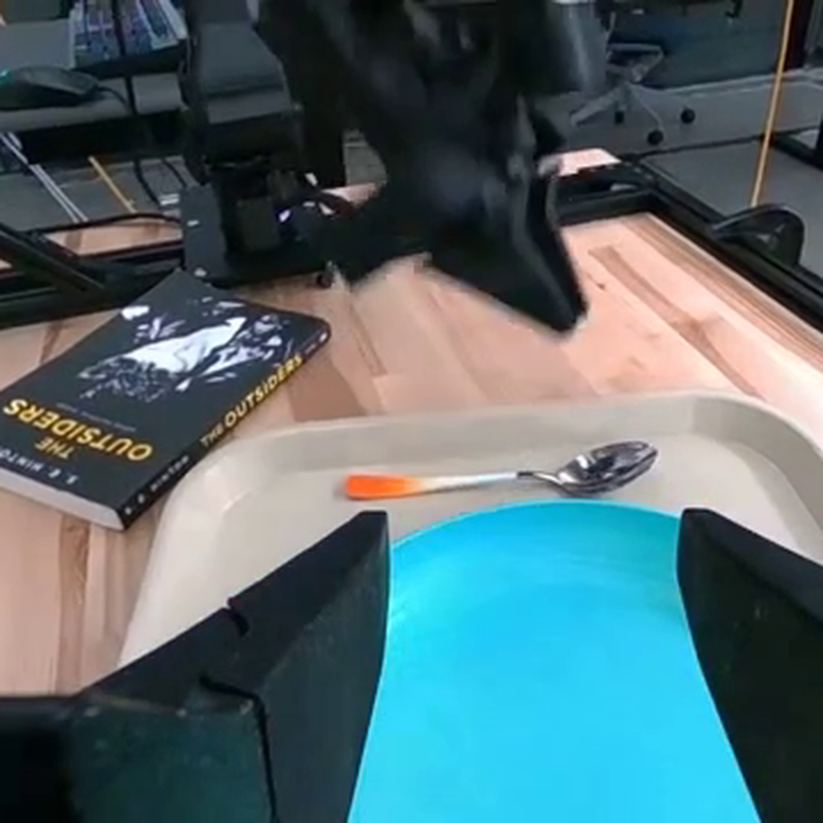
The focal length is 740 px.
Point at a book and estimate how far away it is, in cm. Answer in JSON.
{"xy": [85, 437], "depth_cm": 43.0}
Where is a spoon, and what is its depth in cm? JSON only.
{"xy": [613, 465], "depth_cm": 41.1}
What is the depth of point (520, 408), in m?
0.45
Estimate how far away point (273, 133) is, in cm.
55.7
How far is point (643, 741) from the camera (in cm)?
28.4
